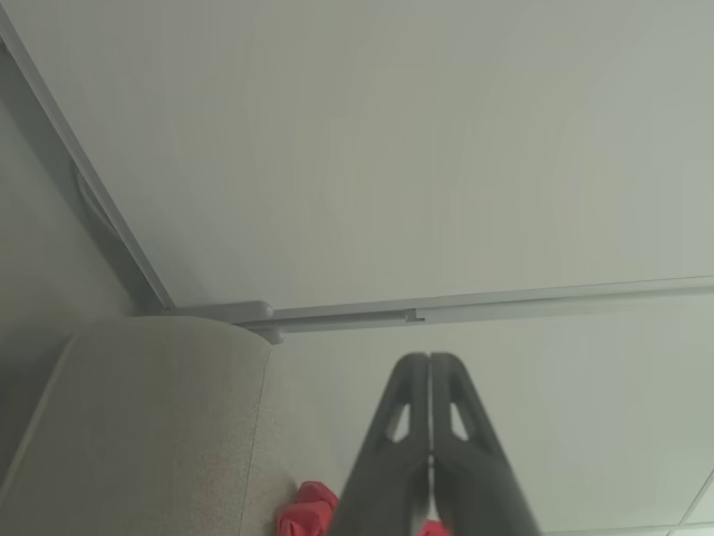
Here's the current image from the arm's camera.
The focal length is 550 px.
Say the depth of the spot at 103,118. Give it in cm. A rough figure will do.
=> The camera is 74 cm from the spot at 103,118.
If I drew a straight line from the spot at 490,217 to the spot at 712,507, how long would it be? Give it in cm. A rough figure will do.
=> It's about 119 cm.
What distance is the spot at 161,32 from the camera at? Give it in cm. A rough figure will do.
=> Close to 66 cm.
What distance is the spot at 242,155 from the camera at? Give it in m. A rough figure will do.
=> It's 0.76 m away.
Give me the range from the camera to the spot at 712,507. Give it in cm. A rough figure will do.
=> The depth is 131 cm.
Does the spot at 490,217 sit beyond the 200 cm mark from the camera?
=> No
